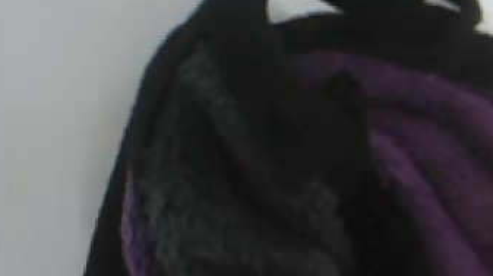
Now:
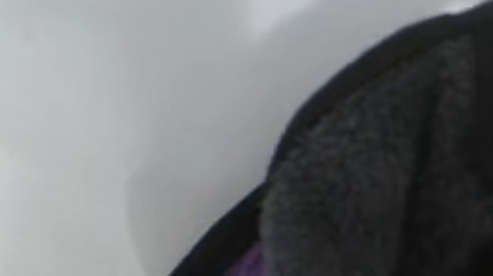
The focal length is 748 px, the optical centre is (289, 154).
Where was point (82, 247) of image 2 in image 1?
out of view
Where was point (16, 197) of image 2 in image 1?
out of view
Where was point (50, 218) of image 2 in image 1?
out of view
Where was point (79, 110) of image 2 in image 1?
out of view
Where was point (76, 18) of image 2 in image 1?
out of view
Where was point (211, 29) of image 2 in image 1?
out of view
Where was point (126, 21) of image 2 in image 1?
out of view
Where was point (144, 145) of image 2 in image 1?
out of view
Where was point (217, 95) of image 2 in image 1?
out of view
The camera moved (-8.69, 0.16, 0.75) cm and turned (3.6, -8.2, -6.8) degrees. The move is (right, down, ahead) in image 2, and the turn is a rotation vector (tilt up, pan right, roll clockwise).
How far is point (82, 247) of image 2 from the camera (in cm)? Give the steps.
In image 1: out of view, so can't triangulate
Estimated depth ≈ 15.8 cm
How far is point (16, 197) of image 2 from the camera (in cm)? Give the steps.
In image 1: out of view, so can't triangulate
Estimated depth ≈ 16.0 cm
